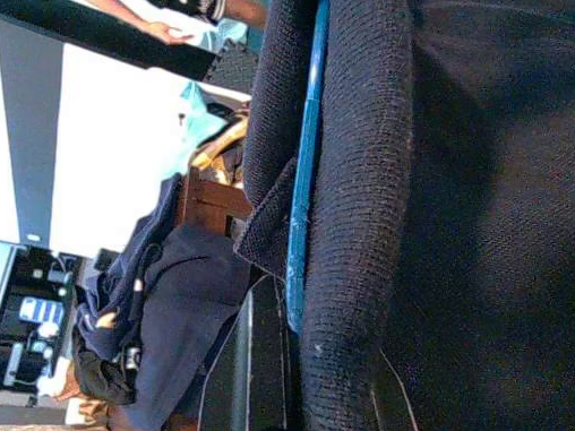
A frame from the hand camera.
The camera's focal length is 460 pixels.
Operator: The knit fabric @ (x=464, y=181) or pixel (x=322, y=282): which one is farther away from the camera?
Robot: knit fabric @ (x=464, y=181)
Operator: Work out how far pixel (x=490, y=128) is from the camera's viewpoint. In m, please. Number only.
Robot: 0.130
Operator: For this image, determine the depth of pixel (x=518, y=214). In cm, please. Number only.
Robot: 11.6
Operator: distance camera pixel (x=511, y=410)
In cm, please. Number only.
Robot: 10.3
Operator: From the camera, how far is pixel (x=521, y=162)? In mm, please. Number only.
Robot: 123
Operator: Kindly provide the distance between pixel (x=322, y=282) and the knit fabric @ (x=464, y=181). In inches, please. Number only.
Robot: 2.8
